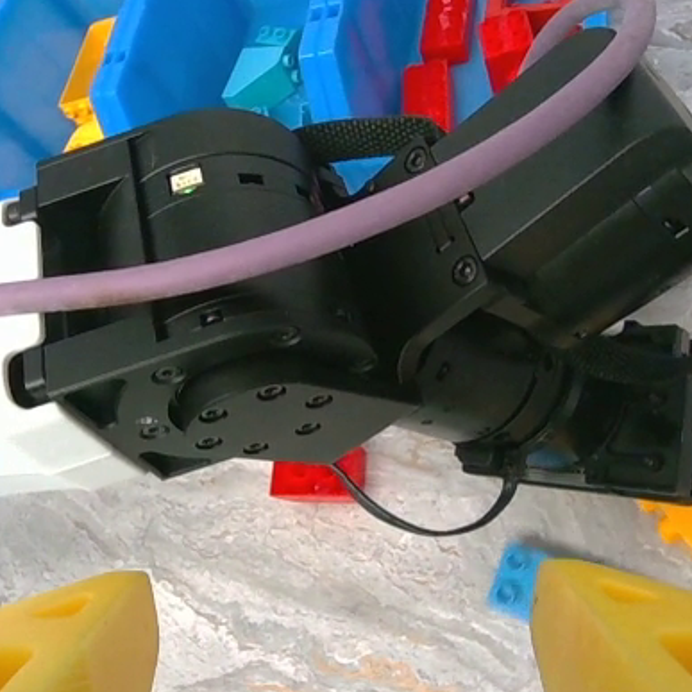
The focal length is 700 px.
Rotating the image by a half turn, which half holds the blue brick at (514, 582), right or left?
left
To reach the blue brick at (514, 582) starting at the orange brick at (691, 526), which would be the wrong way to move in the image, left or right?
right
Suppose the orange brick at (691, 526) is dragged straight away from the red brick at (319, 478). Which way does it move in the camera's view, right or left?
right
